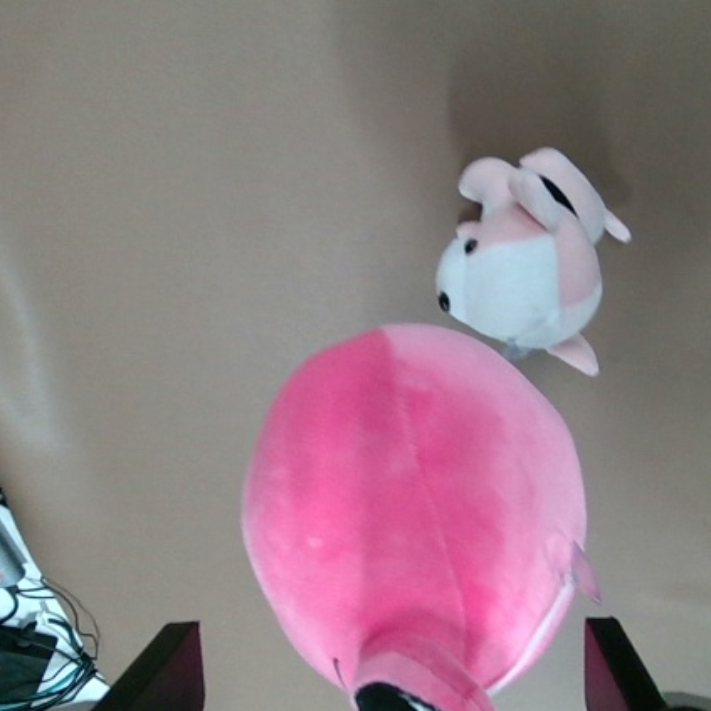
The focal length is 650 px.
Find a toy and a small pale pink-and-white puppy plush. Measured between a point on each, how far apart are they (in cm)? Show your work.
Toy: pixel (417, 510), depth ≈ 21.9 cm
Small pale pink-and-white puppy plush: pixel (525, 273), depth ≈ 43.6 cm
Offset across the image ≈ 13.7 cm
Depth offset = 43.6 − 21.9 = 21.7 cm
Distance = √(offset across the image² + depth offset²) = √(13.7² + 21.7²) = 25.7 cm
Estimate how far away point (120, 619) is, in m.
0.857
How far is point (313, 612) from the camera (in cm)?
21.4
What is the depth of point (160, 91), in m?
0.478
